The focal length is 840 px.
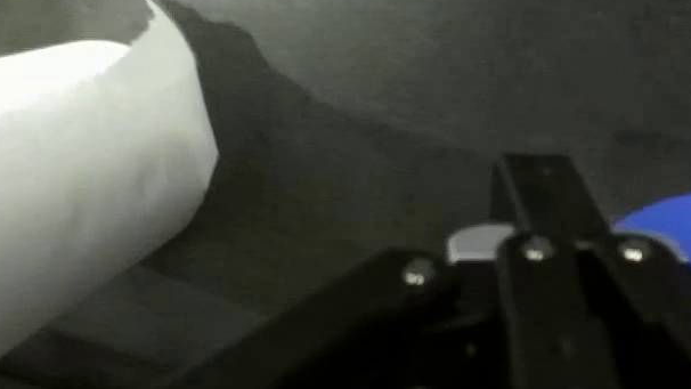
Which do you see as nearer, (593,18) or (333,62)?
(593,18)

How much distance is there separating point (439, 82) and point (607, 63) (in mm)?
42

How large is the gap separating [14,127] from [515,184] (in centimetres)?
10.0

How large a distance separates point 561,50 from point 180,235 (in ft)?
0.401

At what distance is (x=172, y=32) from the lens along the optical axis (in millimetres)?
223

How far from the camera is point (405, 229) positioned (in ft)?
0.744

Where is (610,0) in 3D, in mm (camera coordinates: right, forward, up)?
(63, 192, 46)

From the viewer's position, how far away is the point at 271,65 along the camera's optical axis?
22.5 centimetres

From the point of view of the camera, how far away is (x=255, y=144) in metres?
0.234

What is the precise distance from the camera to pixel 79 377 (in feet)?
0.910

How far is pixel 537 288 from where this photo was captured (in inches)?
4.57

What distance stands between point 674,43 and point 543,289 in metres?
0.103

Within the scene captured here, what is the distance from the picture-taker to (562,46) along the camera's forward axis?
0.199 metres

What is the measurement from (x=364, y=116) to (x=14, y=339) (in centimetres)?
9.8

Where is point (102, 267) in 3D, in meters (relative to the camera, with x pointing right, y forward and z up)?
(-0.058, 0.208, -0.017)

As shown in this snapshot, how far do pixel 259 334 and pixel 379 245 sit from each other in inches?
4.90

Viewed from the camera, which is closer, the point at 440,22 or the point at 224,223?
the point at 440,22

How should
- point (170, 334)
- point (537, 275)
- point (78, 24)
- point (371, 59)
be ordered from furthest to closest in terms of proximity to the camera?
point (170, 334)
point (78, 24)
point (371, 59)
point (537, 275)

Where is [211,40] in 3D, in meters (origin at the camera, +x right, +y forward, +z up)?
(-0.037, 0.229, 0.042)

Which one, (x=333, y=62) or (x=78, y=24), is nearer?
(x=333, y=62)

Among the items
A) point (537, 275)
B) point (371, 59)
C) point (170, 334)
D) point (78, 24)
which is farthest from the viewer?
point (170, 334)

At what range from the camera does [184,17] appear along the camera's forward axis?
229 mm

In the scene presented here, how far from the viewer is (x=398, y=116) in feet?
0.714
